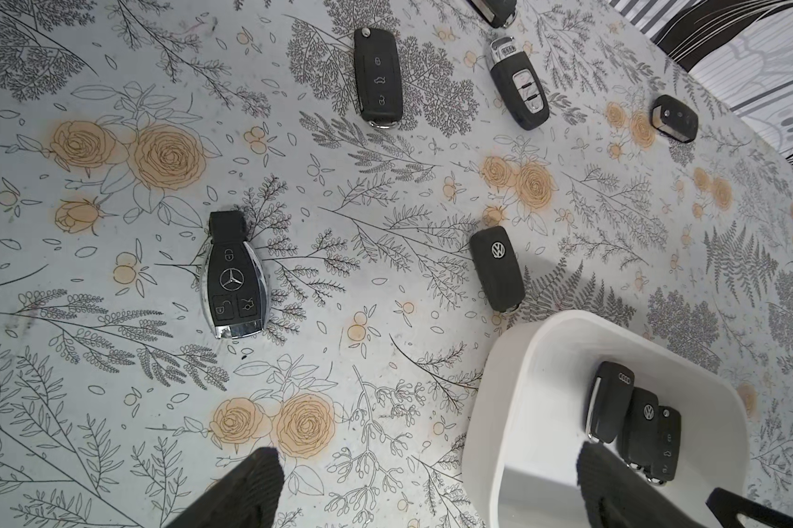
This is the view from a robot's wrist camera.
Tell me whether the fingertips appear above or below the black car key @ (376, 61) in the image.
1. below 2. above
1. below
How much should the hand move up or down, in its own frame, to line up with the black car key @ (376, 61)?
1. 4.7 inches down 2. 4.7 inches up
2. 4.7 inches up
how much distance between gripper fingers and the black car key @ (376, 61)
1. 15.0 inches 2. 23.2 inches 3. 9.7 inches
3. 9.7 inches
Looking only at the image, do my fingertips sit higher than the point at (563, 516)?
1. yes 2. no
1. yes
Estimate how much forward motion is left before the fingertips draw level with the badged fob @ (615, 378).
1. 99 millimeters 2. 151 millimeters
2. 151 millimeters
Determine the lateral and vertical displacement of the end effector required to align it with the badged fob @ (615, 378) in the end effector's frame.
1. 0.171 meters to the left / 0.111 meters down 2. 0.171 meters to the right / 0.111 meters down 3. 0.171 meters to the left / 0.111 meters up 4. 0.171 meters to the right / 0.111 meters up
2. 0.171 meters to the right / 0.111 meters down
